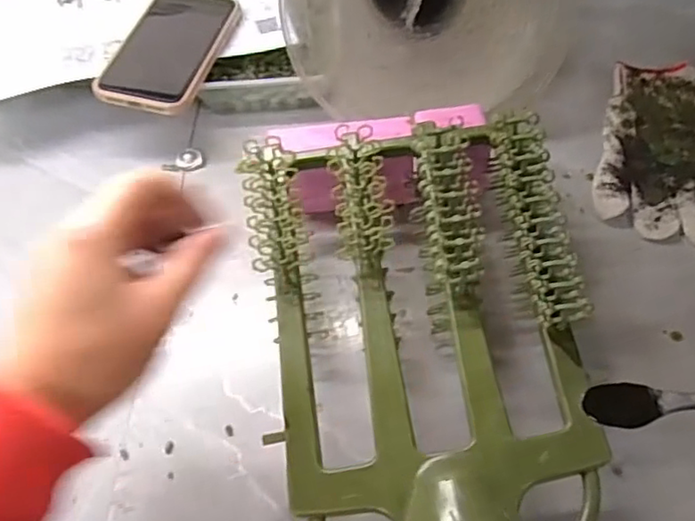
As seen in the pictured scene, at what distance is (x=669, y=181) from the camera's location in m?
0.492

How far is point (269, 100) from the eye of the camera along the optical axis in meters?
0.576

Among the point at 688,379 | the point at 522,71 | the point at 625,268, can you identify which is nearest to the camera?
the point at 688,379

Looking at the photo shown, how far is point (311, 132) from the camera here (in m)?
0.481

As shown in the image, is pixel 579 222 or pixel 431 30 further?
pixel 431 30

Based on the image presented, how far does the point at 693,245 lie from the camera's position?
17.92 inches

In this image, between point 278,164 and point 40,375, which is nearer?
point 40,375

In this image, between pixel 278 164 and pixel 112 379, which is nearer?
pixel 112 379

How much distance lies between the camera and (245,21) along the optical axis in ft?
1.952

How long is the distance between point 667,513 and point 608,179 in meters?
0.261

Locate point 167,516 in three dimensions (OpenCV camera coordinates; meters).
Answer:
(-0.112, 0.161, 0.388)

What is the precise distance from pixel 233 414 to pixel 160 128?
304 millimetres

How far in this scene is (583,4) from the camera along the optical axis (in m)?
0.678

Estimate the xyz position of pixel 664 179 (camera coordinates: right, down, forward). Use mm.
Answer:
(266, -68, 493)

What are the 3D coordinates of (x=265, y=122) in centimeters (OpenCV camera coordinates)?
(-7.6, -12.9, 58.7)

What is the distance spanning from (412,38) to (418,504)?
42.8 centimetres

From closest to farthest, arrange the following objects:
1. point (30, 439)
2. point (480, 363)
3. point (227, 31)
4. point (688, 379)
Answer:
point (30, 439), point (480, 363), point (688, 379), point (227, 31)

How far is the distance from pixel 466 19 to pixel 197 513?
18.22 inches

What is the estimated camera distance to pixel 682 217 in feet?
1.542

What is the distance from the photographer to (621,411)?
0.307m

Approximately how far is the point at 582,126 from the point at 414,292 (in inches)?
9.00

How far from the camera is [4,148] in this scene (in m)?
0.592

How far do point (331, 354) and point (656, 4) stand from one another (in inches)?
22.13
